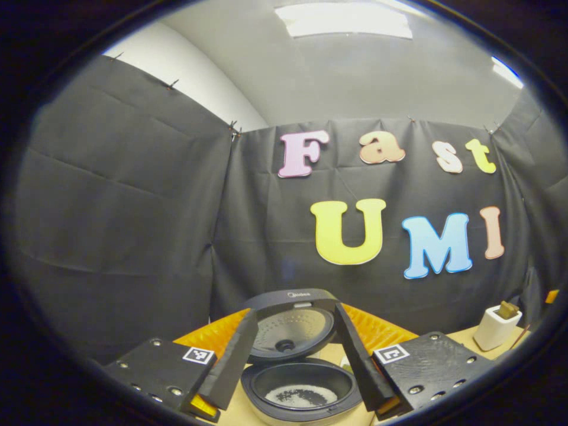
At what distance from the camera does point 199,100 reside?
4.411ft

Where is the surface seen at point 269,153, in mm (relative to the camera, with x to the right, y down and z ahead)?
(-94, -419, 1118)

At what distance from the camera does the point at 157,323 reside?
56.0 centimetres

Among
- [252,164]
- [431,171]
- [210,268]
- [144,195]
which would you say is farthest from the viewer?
[252,164]

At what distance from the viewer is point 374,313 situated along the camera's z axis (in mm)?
645

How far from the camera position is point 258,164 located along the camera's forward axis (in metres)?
1.11

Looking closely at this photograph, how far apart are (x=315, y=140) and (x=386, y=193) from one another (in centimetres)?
54.8

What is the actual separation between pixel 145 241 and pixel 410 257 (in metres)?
1.15

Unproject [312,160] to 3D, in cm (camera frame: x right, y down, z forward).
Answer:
(15.2, -33.3, 99.7)

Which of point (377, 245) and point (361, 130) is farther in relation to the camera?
point (361, 130)

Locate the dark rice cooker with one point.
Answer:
(301, 388)

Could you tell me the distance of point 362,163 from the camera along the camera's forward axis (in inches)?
35.29

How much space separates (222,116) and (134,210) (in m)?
1.62

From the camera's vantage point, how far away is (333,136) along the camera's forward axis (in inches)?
40.30

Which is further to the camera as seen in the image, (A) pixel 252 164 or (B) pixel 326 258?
(A) pixel 252 164

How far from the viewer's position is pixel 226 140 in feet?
4.05

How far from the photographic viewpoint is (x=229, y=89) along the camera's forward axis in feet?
5.79

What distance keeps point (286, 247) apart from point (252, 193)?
1.299 ft
